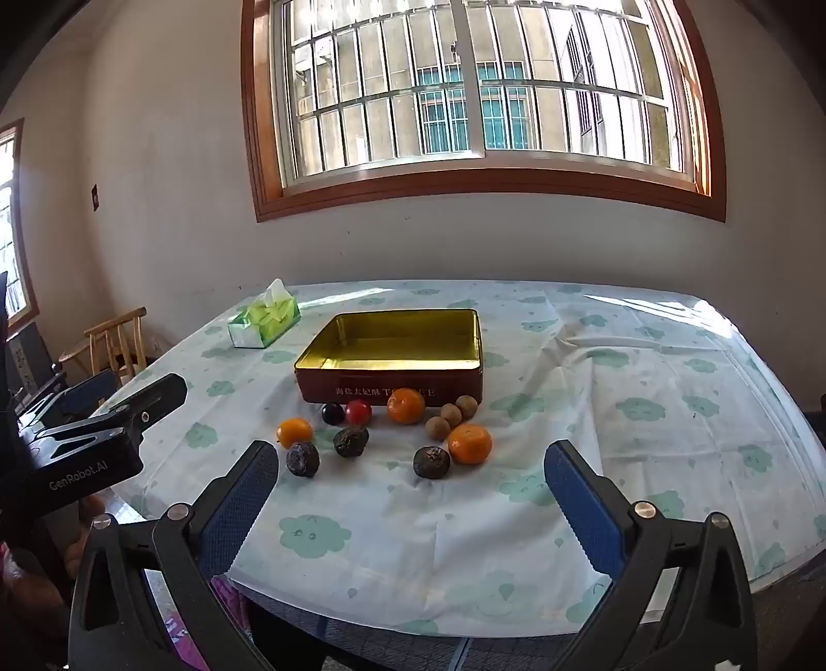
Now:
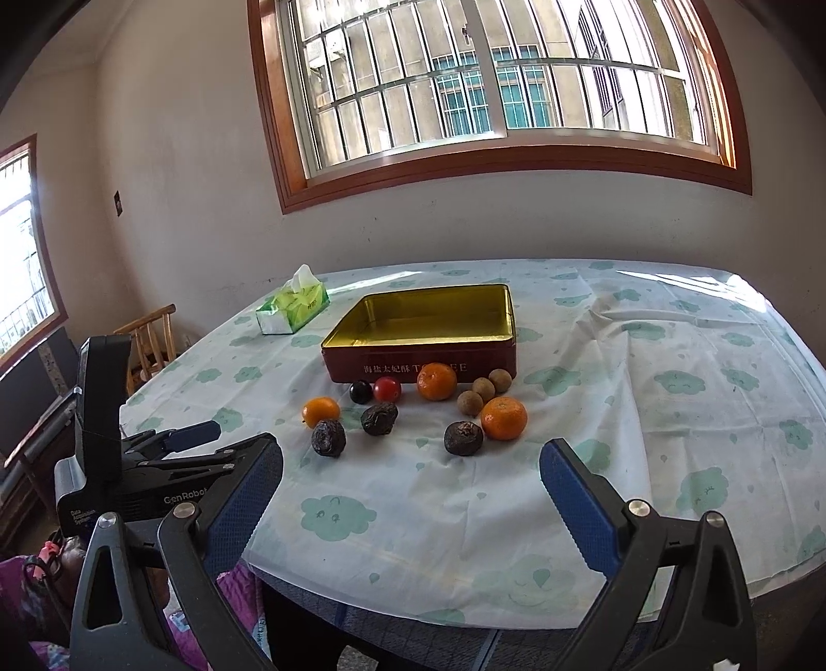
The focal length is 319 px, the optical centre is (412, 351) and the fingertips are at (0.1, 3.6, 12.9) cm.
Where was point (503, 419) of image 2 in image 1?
[469, 446]
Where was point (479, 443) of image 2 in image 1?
[446, 467]
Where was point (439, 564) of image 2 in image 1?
[413, 579]
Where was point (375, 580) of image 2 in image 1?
[353, 595]
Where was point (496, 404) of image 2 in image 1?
[463, 432]
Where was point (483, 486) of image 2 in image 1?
[450, 508]
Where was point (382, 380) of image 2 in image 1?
[354, 403]
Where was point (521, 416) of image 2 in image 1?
[486, 443]
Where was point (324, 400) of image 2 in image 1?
[297, 421]
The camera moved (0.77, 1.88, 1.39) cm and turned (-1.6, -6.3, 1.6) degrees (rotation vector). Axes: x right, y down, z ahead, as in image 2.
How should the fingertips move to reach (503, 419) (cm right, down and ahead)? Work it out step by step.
Same point in image 1: (469, 446)
Lens distortion: small
With the camera's turn undone = (469, 446) rotated by (1.6, 6.3, -1.6) degrees = (508, 437)
Disparity in y = 437 - 419 = 18 px
Pixels from centre = 437 - 351 = 86 px
Depth = (focal length * move down - pixels from centre * move ahead) / disparity = (319 * 1.88 - 86 * 1.39) / 18 = (599.72 - 119.54) / 18 = 480.18 / 18 = 26.7 cm
Right of the camera ~ 8.0 cm
Down from the camera ~ 6.0 cm
Offset = (right, down, depth) - fingertips = (8.0, 6.0, 26.7) - (0.1, 3.6, 12.9) = (7.9, 2.4, 13.8) cm
Between the fingers? no
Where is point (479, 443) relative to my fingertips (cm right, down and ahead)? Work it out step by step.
Same point in image 1: (446, 467)
Lens distortion: too large to triangulate
Estimated depth ~ 26.2 cm
Right of the camera ~ 5.8 cm
Down from the camera ~ 7.9 cm
Offset = (right, down, depth) - fingertips = (5.8, 7.9, 26.2) - (0.1, 3.6, 12.9) = (5.7, 4.3, 13.3) cm
Between the fingers? no
